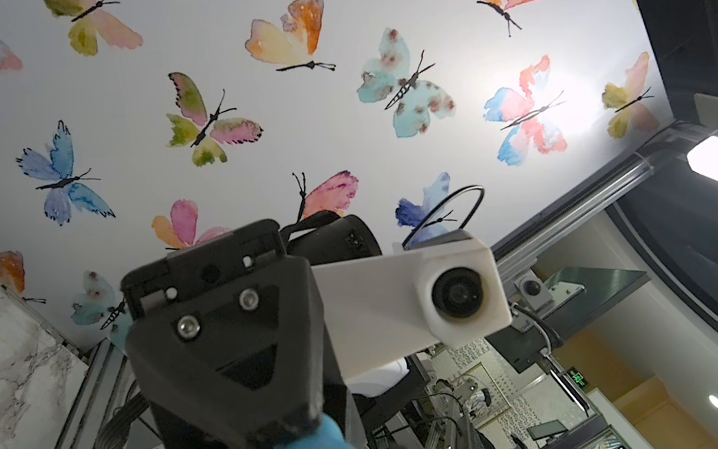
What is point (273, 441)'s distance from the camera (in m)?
0.10

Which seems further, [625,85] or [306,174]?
[625,85]

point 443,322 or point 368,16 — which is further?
point 368,16

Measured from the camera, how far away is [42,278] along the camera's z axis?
66.1cm

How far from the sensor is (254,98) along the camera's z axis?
62.9cm

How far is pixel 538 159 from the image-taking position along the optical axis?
76.0cm

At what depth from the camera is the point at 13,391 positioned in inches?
20.80

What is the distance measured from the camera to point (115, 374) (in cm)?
69.9

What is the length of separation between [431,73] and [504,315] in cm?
54.7

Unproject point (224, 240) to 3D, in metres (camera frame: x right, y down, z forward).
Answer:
(-0.047, 0.005, 0.157)

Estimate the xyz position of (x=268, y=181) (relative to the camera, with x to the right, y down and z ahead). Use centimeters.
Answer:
(-13.9, -6.1, 68.2)

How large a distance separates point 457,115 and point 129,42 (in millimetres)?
470

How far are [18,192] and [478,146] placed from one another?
0.68 meters

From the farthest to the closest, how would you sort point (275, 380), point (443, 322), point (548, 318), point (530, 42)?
point (548, 318) > point (530, 42) > point (443, 322) > point (275, 380)

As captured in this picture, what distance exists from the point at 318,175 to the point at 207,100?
0.19 m

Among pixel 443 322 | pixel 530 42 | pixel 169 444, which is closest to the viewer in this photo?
pixel 169 444

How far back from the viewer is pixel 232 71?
0.61m

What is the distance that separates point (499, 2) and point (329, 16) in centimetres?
23.8

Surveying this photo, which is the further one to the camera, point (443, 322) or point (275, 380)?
point (443, 322)

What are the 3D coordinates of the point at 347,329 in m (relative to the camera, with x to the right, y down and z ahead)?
(-0.006, 0.038, 0.182)

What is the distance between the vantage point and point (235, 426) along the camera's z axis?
0.10m

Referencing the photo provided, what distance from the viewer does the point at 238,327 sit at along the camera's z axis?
14.0cm

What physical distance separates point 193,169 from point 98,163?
13.3 centimetres
